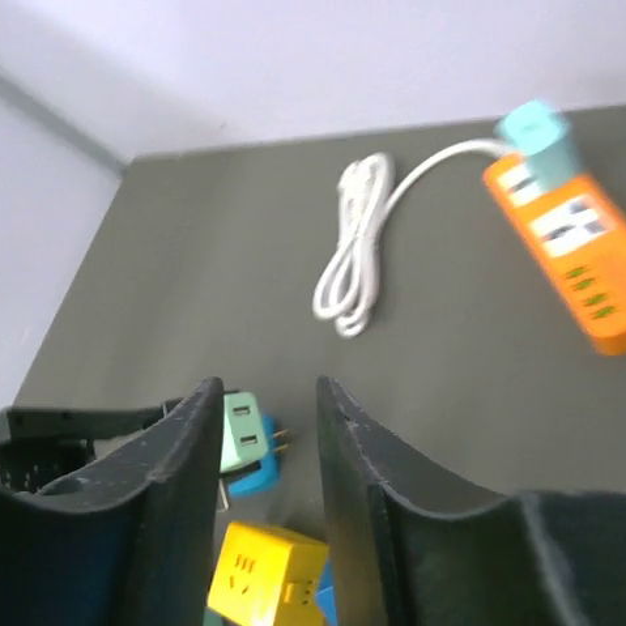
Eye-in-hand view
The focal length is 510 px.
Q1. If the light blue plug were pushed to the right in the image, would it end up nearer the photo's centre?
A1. no

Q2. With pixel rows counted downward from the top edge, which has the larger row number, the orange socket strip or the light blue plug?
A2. the orange socket strip

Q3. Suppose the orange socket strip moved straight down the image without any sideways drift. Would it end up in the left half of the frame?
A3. no

